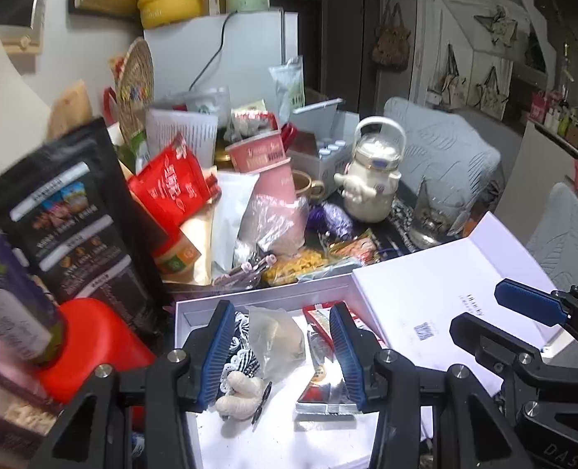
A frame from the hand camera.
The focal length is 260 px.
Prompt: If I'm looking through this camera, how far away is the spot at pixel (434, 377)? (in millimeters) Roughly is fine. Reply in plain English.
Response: The distance from the camera to the spot at pixel (434, 377) is 65 mm.

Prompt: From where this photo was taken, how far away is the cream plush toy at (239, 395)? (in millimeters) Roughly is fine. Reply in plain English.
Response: From the lens, the cream plush toy at (239, 395) is about 204 mm away.

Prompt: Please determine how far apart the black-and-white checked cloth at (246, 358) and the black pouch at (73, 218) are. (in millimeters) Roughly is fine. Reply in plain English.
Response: The distance from the black-and-white checked cloth at (246, 358) to the black pouch at (73, 218) is 210 mm.

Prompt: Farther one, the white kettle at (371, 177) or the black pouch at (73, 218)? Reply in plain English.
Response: Between the white kettle at (371, 177) and the black pouch at (73, 218), the more distant from the lens is the white kettle.

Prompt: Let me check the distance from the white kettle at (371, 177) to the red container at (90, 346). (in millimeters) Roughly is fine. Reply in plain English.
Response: In the real scene, the white kettle at (371, 177) and the red container at (90, 346) are separated by 436 mm, point to point.

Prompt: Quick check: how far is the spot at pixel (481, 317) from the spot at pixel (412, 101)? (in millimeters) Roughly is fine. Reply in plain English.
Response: From the spot at pixel (481, 317) to the spot at pixel (412, 101) it is 1812 mm.

